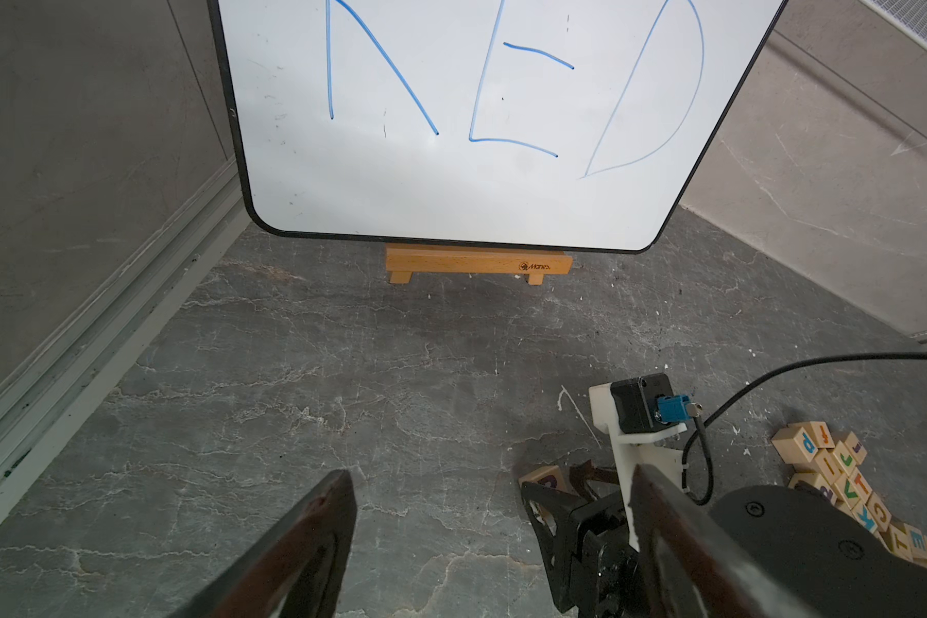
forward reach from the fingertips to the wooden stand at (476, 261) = 24 cm
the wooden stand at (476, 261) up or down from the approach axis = down
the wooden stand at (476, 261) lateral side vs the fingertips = left
